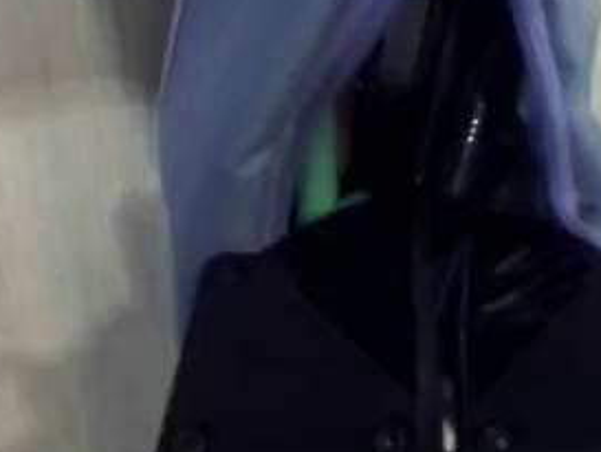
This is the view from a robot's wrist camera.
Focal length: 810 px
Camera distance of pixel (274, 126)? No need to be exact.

roughly 18 centimetres

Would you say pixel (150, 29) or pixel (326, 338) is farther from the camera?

pixel (150, 29)

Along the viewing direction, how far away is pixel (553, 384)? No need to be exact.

roughly 13 centimetres

